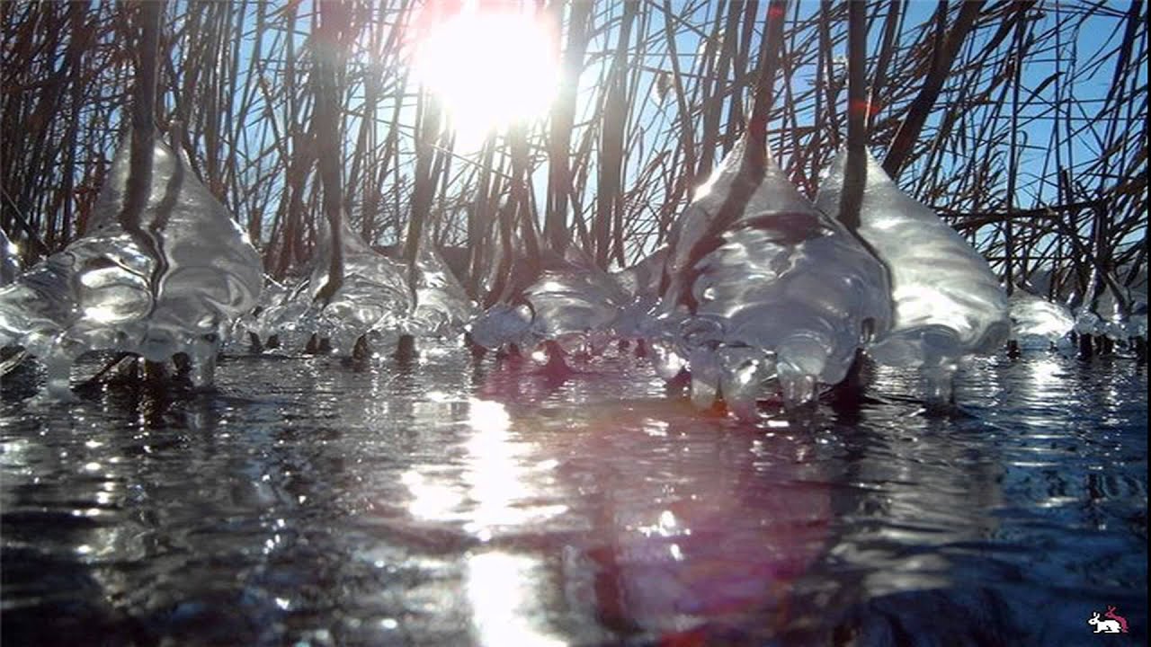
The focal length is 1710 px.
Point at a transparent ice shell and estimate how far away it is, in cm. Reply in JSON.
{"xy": [764, 293], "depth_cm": 63.1}
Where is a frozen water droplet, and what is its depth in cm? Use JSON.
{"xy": [741, 379], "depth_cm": 62.7}
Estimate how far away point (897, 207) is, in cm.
67.0
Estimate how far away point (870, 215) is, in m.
0.67
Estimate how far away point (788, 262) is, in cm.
63.5
